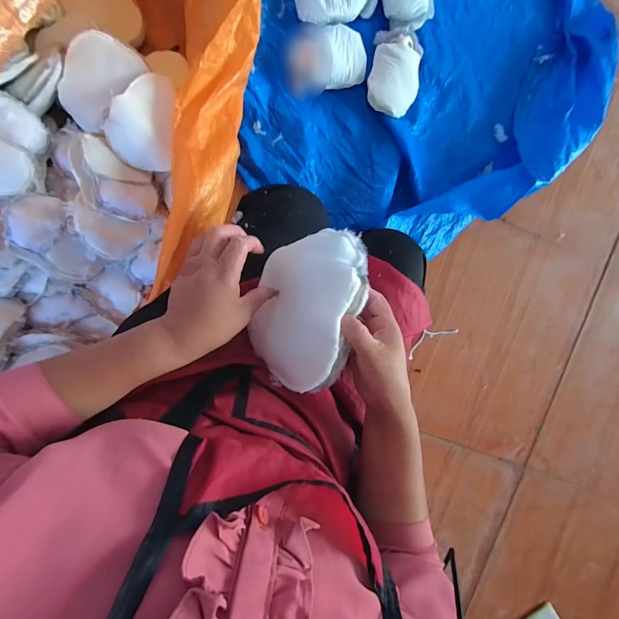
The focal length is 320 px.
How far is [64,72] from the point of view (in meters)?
0.594

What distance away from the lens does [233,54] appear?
2.072 ft

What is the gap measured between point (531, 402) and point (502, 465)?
0.626 ft

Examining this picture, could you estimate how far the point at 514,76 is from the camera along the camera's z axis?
79.7cm

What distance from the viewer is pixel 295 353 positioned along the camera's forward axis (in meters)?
0.363

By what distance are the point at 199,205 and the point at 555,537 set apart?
124.2cm

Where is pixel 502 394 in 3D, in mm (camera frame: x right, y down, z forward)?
(519, 229, 862)

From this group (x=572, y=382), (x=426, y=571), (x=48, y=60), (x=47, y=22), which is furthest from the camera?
(x=572, y=382)

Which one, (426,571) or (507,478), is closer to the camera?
(426,571)

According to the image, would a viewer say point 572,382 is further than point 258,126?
Yes

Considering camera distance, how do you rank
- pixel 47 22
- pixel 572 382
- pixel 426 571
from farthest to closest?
pixel 572 382 > pixel 47 22 > pixel 426 571

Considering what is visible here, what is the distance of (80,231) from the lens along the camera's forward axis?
0.606 m

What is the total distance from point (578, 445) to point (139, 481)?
43.55 inches

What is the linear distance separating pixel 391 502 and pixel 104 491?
28.1cm

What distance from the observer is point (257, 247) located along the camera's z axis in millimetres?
353

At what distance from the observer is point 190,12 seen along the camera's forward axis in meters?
0.681

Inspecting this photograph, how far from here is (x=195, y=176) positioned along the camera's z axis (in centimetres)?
58.1

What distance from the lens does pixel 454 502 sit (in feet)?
2.778

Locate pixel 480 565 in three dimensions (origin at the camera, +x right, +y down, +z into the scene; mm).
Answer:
(454, 683, 854)

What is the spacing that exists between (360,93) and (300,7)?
219 millimetres

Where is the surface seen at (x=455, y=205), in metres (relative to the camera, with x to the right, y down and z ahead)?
(0.317, -0.225, 0.697)

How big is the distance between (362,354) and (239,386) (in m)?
0.150
